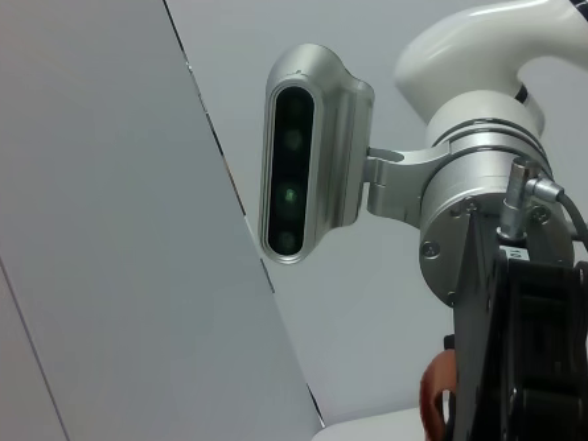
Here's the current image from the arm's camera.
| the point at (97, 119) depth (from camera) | 759mm |
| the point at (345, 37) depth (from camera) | 876mm |
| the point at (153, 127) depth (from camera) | 844mm |
